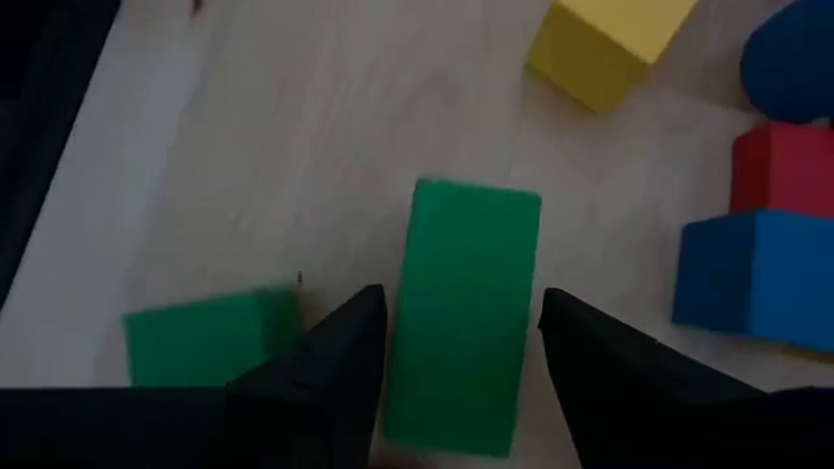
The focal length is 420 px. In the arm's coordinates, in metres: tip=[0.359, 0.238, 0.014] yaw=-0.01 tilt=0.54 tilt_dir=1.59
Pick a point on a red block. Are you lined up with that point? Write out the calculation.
Red block: pixel (783, 151)
Going straight down, the gripper lands at: (461, 307)
Error right in the picture ≈ 0.088 m
Error up in the picture ≈ 0.041 m
Picture right, in the arm's axes = (cos(yaw), sin(yaw)) = (cos(-0.01), sin(-0.01)) = (1.000, -0.010)
Picture up, in the arm's axes = (-sin(yaw), cos(yaw)) = (0.010, 1.000)
Move = error right · picture right + error up · picture up = 0.088 · (1.000, -0.010) + 0.041 · (0.010, 1.000) = (0.088, 0.040) m
Goal = tip + move = (0.359, 0.238) + (0.088, 0.040) = (0.447, 0.278) m
Distance to move = √(0.088² + 0.040²) = 0.097 m
Lined up (within 0.02 m)? 0.097 ≥ 0.02, so no
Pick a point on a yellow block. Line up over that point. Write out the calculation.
Yellow block: pixel (603, 38)
Going straight down, the gripper lands at: (461, 307)
Error right in the picture ≈ 0.034 m
Error up in the picture ≈ 0.064 m
Picture right, in the arm's axes = (cos(yaw), sin(yaw)) = (cos(-0.01), sin(-0.01)) = (1.000, -0.010)
Picture up, in the arm's axes = (-sin(yaw), cos(yaw)) = (0.010, 1.000)
Move = error right · picture right + error up · picture up = 0.034 · (1.000, -0.010) + 0.064 · (0.010, 1.000) = (0.035, 0.064) m
Goal = tip + move = (0.359, 0.238) + (0.035, 0.064) = (0.394, 0.302) m
Distance to move = √(0.035² + 0.064²) = 0.073 m
Lined up already (within 0.02 m)? 0.073 ≥ 0.02, so no
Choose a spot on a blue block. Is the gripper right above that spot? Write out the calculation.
Blue block: pixel (753, 291)
Going straight down, the gripper lands at: (461, 307)
Error right in the picture ≈ 0.065 m
Error up in the picture ≈ 0.004 m
Picture right, in the arm's axes = (cos(yaw), sin(yaw)) = (cos(-0.01), sin(-0.01)) = (1.000, -0.010)
Picture up, in the arm's axes = (-sin(yaw), cos(yaw)) = (0.010, 1.000)
Move = error right · picture right + error up · picture up = 0.065 · (1.000, -0.010) + 0.004 · (0.010, 1.000) = (0.065, 0.003) m
Goal = tip + move = (0.359, 0.238) + (0.065, 0.003) = (0.424, 0.241) m
Distance to move = √(0.065² + 0.003²) = 0.065 m
Lined up (within 0.02 m)? 0.065 ≥ 0.02, so no
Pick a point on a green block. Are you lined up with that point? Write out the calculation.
Green block: pixel (473, 228)
Going straight down, the gripper lands at: (461, 307)
Error right in the picture ≈ 0.002 m
Error up in the picture ≈ 0.016 m
Picture right, in the arm's axes = (cos(yaw), sin(yaw)) = (cos(-0.01), sin(-0.01)) = (1.000, -0.010)
Picture up, in the arm's axes = (-sin(yaw), cos(yaw)) = (0.010, 1.000)
Move = error right · picture right + error up · picture up = 0.002 · (1.000, -0.010) + 0.016 · (0.010, 1.000) = (0.002, 0.016) m
Goal = tip + move = (0.359, 0.238) + (0.002, 0.016) = (0.361, 0.254) m
Distance to move = √(0.002² + 0.016²) = 0.016 m
Lined up (within 0.02 m)? 0.016 < 0.02, so yes
